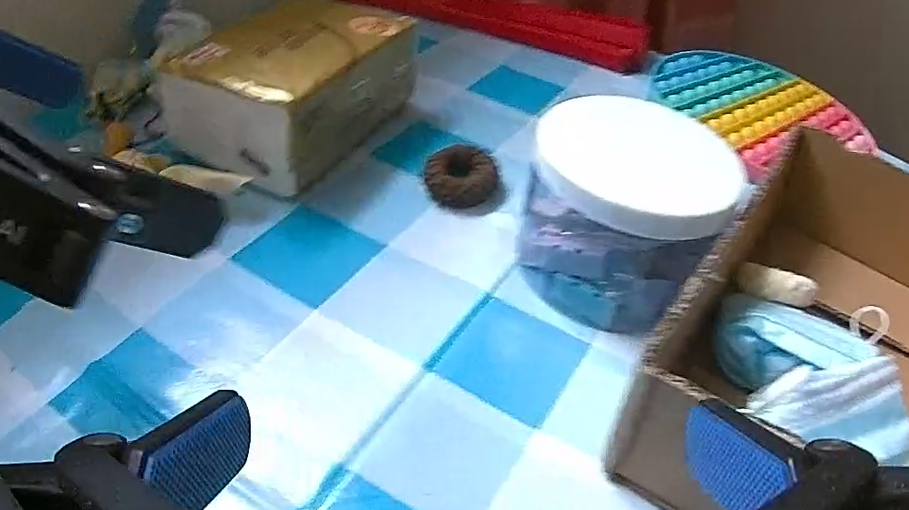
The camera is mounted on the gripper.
Q1. If this photo were rotated 90 degrees clockwise, would the white-lidded jar be above or below the brown hair scrunchie?
[1] above [2] below
A1. [2] below

Q2. If the brown hair scrunchie rested centered on top of the cardboard box seen at (278, 94), would it hide the cardboard box seen at (278, 94) from a camera looking straight down?
[1] yes [2] no
A2. [2] no

Q3. Asked which side of the brown hair scrunchie the white-lidded jar is on, which answer would be the truth, left or right?
[1] left [2] right
A3. [2] right

Q4. Photographed from the same distance, which would take up more pixels in the image, the brown hair scrunchie or the cardboard box seen at (278, 94)?
[1] the brown hair scrunchie [2] the cardboard box
A4. [2] the cardboard box

